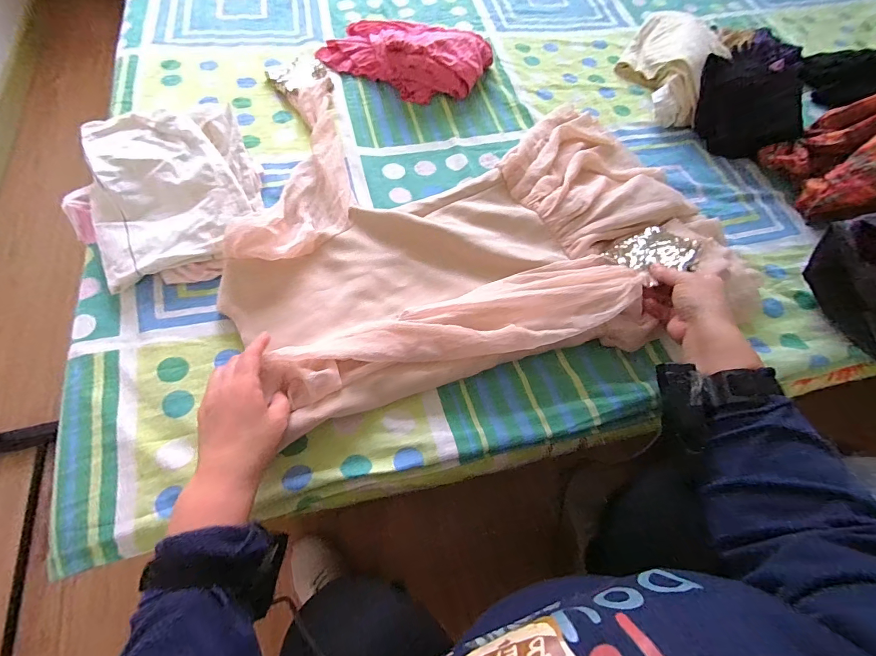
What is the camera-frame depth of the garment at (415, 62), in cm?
73.0
